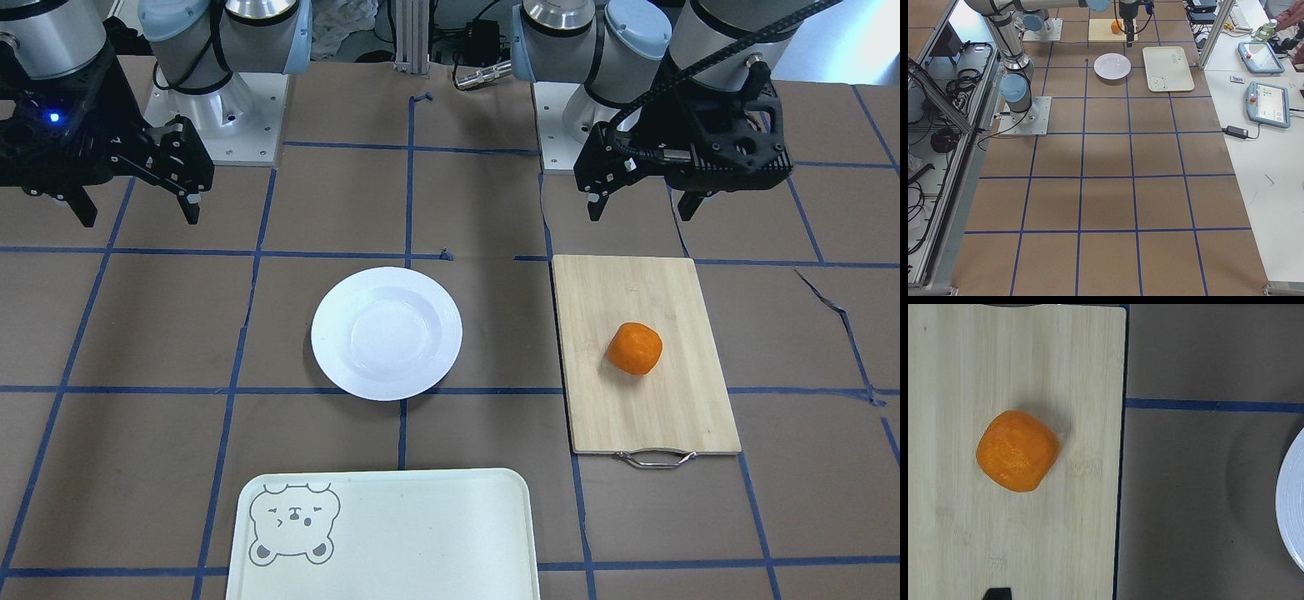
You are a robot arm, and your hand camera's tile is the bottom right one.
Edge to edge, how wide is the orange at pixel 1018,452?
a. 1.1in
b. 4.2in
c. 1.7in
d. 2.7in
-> d
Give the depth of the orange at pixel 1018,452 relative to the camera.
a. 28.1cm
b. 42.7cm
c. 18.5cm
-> b
